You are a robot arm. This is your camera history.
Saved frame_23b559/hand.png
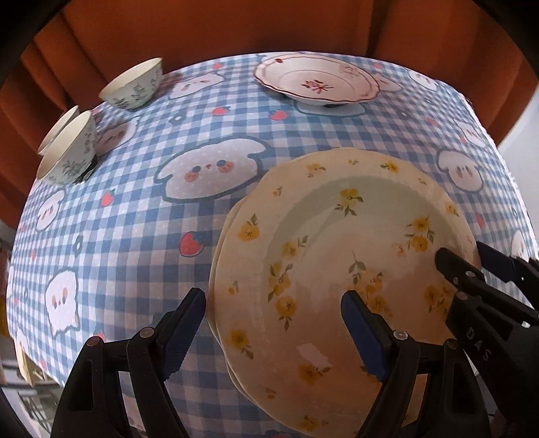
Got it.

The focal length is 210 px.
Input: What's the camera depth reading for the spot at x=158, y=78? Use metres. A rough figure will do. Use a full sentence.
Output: The distance from the camera to the spot at x=158, y=78 is 0.23 metres.
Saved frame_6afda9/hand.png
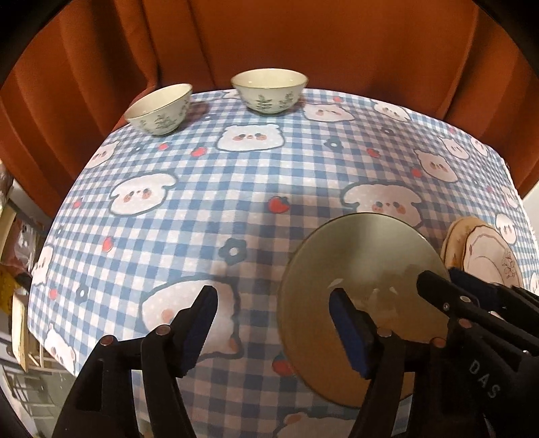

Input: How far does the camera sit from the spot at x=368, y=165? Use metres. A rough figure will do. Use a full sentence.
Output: Seen from the camera, the spot at x=368, y=165 lies at a depth of 0.26 metres.
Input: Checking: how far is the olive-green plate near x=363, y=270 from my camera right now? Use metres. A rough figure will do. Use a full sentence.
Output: The olive-green plate near x=363, y=270 lies at roughly 0.15 metres from the camera.
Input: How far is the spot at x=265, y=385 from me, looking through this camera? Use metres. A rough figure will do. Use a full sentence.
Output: From the look of it, the spot at x=265, y=385 is 0.14 metres from the camera.
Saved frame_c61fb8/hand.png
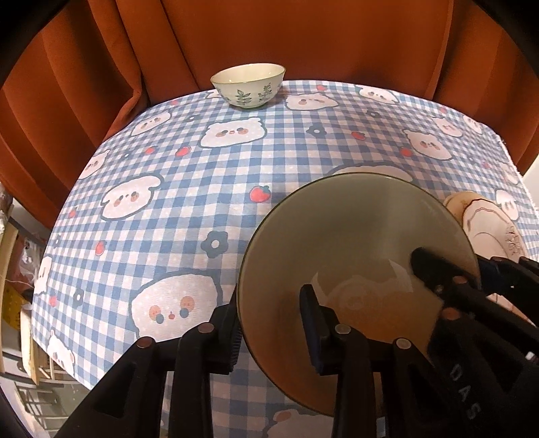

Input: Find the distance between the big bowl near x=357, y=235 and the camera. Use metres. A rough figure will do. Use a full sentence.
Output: The big bowl near x=357, y=235 lies at roughly 0.13 metres from the camera.
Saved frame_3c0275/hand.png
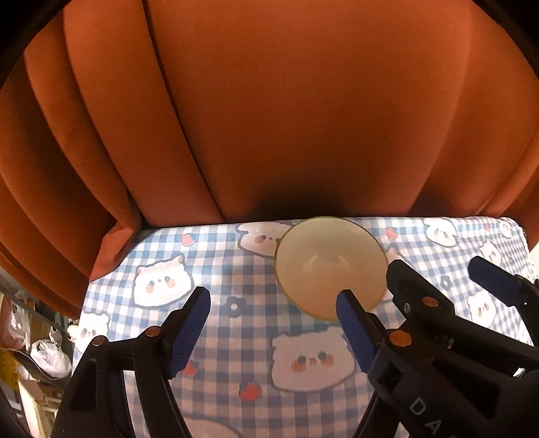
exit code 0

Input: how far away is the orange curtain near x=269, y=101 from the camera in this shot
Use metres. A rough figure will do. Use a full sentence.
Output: The orange curtain near x=269, y=101 sits 0.18 metres from the camera.
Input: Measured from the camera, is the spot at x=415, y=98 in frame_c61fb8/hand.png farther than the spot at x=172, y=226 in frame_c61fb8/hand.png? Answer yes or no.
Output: Yes
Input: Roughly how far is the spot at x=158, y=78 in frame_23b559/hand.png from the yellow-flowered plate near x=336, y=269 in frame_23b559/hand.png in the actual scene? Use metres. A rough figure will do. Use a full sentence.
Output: Measured point to point, the spot at x=158, y=78 in frame_23b559/hand.png and the yellow-flowered plate near x=336, y=269 in frame_23b559/hand.png are 0.38 metres apart.
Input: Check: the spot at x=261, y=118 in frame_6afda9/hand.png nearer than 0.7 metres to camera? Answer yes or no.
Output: Yes
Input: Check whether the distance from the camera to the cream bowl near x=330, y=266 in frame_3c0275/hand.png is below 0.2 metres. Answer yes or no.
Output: No
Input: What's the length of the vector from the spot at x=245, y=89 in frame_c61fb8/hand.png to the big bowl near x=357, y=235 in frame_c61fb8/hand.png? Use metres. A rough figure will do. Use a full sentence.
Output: The 3D distance between the spot at x=245, y=89 in frame_c61fb8/hand.png and the big bowl near x=357, y=235 in frame_c61fb8/hand.png comes to 0.27 metres.
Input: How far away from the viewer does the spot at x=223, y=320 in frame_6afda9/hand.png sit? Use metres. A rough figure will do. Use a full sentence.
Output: The spot at x=223, y=320 in frame_6afda9/hand.png sits 0.17 metres from the camera.
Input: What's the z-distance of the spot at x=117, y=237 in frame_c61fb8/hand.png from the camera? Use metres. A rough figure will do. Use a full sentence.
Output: The depth of the spot at x=117, y=237 in frame_c61fb8/hand.png is 0.21 metres.
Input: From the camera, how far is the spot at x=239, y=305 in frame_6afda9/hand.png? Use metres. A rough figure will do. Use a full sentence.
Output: The camera depth at the spot at x=239, y=305 in frame_6afda9/hand.png is 0.18 metres.
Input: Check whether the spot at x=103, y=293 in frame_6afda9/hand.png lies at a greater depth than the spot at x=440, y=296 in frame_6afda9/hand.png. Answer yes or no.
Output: Yes
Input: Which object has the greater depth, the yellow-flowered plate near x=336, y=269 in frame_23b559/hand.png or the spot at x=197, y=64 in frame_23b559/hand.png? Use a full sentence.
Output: From the camera's viewpoint, the farther of the yellow-flowered plate near x=336, y=269 in frame_23b559/hand.png and the spot at x=197, y=64 in frame_23b559/hand.png is the spot at x=197, y=64 in frame_23b559/hand.png.
